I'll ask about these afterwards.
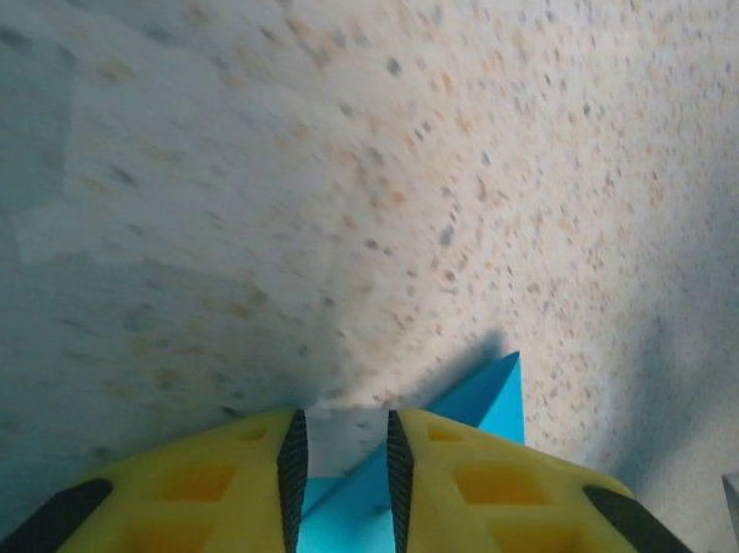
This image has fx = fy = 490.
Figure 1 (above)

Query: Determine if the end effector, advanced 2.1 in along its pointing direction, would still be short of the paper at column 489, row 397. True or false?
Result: False
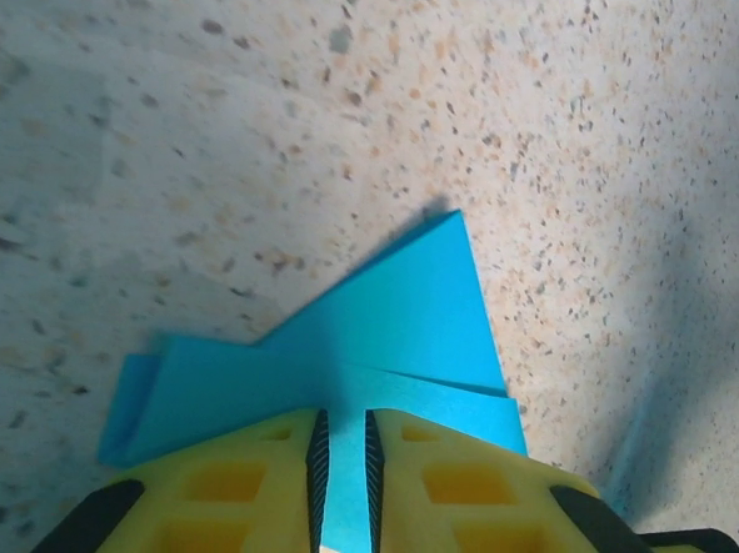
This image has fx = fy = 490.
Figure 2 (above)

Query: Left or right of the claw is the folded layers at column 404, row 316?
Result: right
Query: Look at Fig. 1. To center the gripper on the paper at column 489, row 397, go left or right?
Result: right
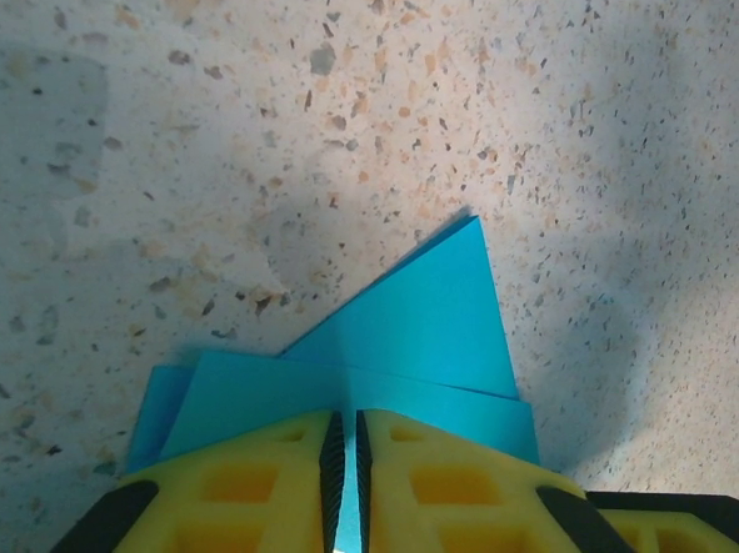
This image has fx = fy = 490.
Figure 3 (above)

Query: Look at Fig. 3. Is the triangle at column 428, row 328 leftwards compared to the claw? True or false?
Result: False
